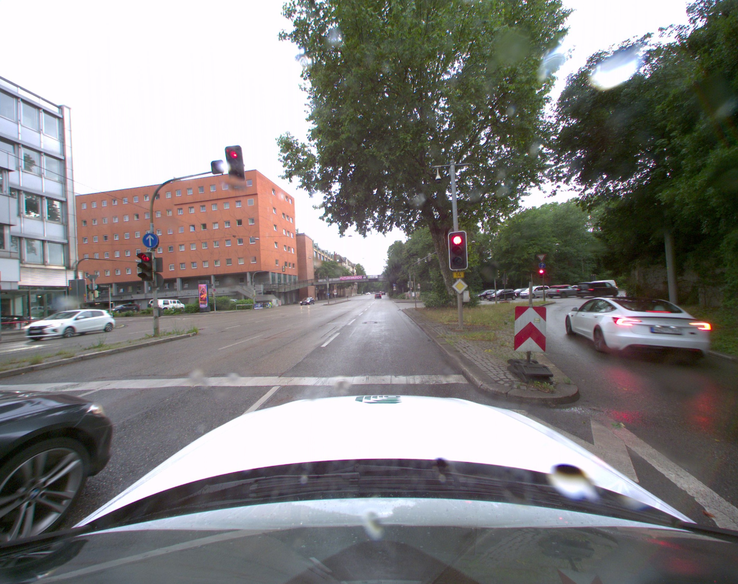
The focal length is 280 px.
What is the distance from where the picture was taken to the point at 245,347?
8594mm

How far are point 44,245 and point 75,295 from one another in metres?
7.41

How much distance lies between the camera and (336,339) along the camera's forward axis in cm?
919

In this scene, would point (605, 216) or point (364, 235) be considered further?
point (364, 235)

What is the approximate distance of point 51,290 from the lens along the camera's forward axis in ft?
72.0

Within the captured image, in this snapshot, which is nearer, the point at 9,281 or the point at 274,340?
the point at 274,340

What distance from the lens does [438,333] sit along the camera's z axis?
8.83 metres

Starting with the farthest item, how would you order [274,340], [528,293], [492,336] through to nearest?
[528,293]
[274,340]
[492,336]

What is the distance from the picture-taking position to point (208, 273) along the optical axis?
191 feet

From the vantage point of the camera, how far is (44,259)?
72.0ft

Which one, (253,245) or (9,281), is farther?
(253,245)

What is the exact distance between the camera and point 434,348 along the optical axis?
24.5 feet

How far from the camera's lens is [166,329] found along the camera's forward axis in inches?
488

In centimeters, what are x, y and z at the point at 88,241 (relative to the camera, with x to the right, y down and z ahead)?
(-6538, -1096, 6326)

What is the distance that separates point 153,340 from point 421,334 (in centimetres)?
970

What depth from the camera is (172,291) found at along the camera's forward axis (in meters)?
63.2

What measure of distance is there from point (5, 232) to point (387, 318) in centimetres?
2475

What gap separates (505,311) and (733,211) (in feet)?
35.3

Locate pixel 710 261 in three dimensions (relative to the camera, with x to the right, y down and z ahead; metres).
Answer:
(16.67, -1.39, 13.69)

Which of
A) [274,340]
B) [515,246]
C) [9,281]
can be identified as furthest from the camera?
[515,246]

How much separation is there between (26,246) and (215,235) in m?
38.6

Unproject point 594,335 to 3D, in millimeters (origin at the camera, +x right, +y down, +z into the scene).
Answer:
(6030, 1212, 7571)

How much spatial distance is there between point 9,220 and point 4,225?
39cm
